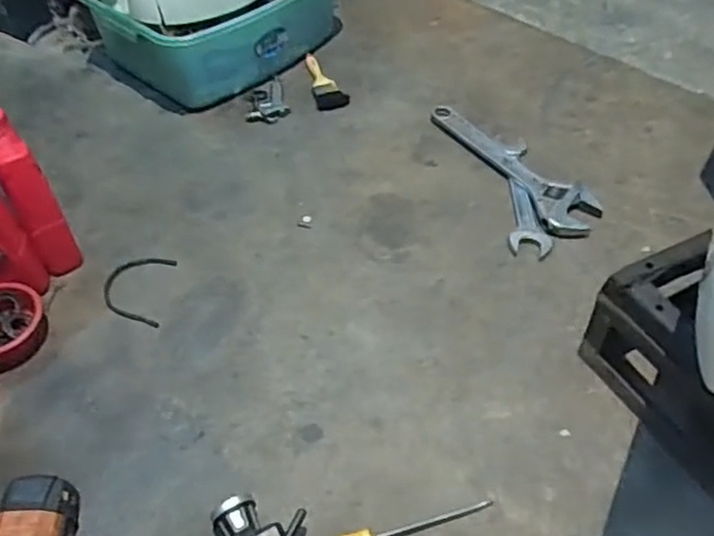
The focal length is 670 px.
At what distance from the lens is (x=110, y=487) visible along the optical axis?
0.751m

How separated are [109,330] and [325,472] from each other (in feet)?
1.227

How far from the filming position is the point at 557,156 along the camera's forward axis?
3.938 feet

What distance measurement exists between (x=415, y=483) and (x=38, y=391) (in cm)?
51.1

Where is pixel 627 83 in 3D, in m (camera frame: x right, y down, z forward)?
(0.535, -0.366, 1.340)

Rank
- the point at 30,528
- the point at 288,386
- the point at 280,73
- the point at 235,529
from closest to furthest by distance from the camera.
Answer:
the point at 30,528
the point at 235,529
the point at 288,386
the point at 280,73

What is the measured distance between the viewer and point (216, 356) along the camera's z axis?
0.907 metres

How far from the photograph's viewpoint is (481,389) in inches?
34.04

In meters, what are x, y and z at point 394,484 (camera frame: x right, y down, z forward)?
(0.045, 0.254, 0.787)

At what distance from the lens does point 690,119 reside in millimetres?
1287

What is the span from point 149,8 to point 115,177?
0.315 meters

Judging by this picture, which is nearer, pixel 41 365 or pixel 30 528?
pixel 30 528

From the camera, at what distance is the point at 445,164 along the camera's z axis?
117.7 cm

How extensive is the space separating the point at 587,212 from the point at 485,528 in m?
0.557

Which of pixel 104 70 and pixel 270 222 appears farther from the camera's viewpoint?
pixel 104 70

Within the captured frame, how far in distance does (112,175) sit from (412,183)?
53.2 cm

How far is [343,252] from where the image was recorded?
3.390 feet

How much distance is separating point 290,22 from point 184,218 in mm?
482

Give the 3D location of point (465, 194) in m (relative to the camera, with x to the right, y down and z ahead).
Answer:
(0.180, -0.121, 1.121)

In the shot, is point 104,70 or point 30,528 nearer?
point 30,528

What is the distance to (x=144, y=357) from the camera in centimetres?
90.5

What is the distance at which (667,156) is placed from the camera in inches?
47.02

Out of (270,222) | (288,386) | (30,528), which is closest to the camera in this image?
(30,528)
